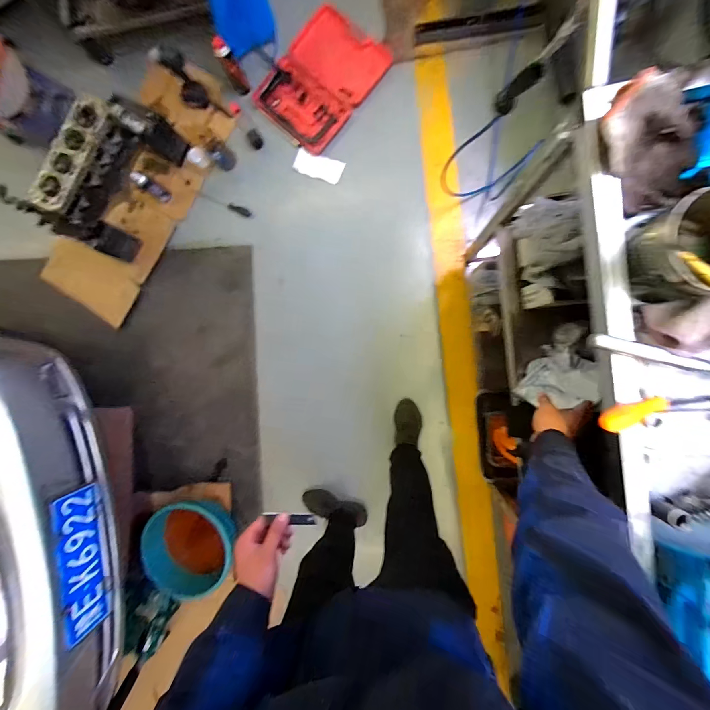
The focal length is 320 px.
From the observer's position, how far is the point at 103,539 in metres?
1.023

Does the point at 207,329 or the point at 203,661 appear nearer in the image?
the point at 203,661

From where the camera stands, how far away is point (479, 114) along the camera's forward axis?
4.281 feet

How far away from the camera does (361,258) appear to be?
142.4cm

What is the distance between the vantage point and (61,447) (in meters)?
1.042

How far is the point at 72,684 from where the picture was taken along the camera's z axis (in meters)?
0.976

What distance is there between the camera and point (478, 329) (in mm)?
1179

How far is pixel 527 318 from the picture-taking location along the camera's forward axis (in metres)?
0.867

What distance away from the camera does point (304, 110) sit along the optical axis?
140.9 cm

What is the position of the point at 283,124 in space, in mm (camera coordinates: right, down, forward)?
(-322, -1041, 1434)

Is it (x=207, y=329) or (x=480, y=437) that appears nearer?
(x=480, y=437)

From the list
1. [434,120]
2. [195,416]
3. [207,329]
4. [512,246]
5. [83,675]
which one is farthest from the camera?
[207,329]

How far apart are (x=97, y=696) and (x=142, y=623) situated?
0.274 meters

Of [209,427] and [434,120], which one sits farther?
[209,427]

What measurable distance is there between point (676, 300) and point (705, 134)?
24.8 cm

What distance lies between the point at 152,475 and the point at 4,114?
6.434 ft

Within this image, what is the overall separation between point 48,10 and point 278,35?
115.4 cm

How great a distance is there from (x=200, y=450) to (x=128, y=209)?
1.236 metres

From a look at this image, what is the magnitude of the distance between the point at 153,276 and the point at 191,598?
1.526 meters

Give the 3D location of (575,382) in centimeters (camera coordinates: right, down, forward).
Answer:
(48.9, 6.2, 70.4)

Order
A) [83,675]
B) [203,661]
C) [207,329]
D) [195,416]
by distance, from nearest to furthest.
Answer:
[203,661] → [83,675] → [195,416] → [207,329]

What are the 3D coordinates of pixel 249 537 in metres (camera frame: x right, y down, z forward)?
(-0.168, 0.290, 0.503)

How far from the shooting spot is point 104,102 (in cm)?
129.3
